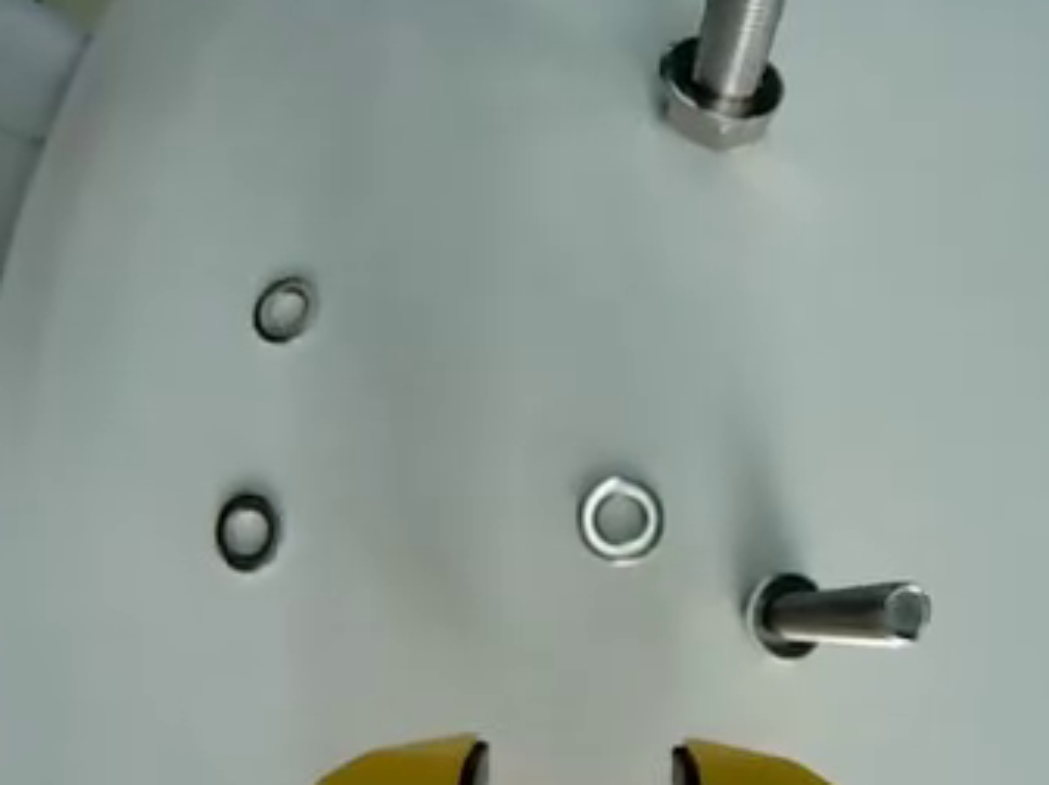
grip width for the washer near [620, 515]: 19 mm
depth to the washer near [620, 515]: 146 mm
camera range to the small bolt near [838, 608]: 105 mm
